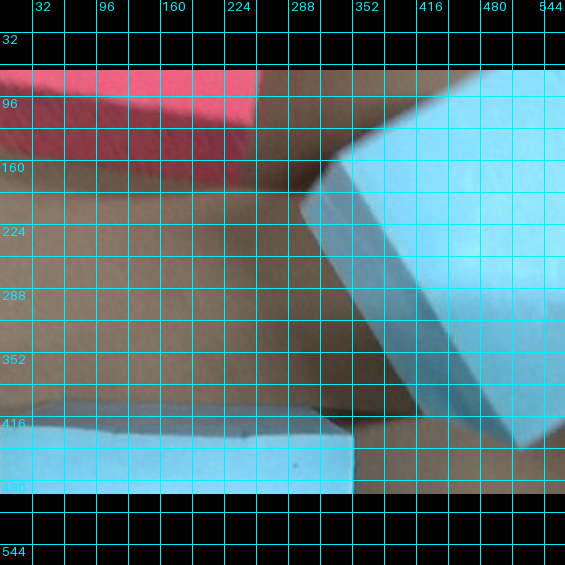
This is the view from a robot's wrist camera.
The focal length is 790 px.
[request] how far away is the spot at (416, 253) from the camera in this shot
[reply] 13.5 centimetres.
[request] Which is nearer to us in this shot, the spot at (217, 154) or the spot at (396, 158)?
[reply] The spot at (396, 158).
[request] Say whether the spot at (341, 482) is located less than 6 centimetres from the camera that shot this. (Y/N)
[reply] N.
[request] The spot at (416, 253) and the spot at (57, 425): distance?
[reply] 6.8 centimetres.
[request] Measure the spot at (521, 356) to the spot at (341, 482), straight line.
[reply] 3.7 centimetres.
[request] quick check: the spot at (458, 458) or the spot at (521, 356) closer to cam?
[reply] The spot at (521, 356).
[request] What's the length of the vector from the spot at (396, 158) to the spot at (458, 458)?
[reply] 9.1 centimetres.
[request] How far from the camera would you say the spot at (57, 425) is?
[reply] 13.4 centimetres.
